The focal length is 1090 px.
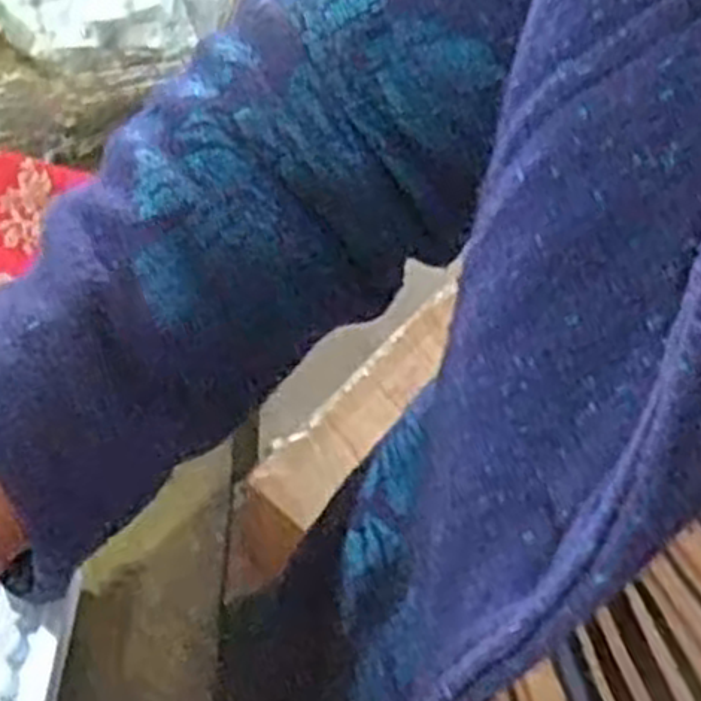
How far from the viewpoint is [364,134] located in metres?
0.324

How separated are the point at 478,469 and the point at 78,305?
0.359 ft

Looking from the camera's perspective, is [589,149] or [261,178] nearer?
[589,149]

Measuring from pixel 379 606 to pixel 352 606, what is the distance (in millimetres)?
22

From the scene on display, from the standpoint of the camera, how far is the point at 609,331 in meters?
0.235

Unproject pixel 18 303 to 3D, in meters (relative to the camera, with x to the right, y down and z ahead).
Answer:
(-0.089, -0.013, 0.285)

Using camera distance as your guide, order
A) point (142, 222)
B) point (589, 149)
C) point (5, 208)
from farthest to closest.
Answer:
point (5, 208)
point (142, 222)
point (589, 149)

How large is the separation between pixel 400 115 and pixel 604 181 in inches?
4.01

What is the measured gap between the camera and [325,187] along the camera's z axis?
32.4 cm

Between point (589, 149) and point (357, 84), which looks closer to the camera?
point (589, 149)

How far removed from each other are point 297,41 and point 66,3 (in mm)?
272

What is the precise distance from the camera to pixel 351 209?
12.93 inches

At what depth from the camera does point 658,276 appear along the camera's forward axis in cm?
22.8

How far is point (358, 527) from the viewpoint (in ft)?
1.551

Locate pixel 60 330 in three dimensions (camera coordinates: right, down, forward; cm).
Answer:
(-7.6, -0.5, 27.8)

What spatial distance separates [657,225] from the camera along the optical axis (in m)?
0.226

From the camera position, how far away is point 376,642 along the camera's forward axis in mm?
423

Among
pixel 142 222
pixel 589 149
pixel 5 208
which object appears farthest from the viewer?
pixel 5 208

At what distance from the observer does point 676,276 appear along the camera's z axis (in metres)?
0.226

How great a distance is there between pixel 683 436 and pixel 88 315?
0.155m

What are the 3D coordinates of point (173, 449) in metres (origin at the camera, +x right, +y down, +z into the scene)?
(-0.051, 0.028, 0.315)

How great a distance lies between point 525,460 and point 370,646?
199mm

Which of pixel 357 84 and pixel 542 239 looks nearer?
pixel 542 239
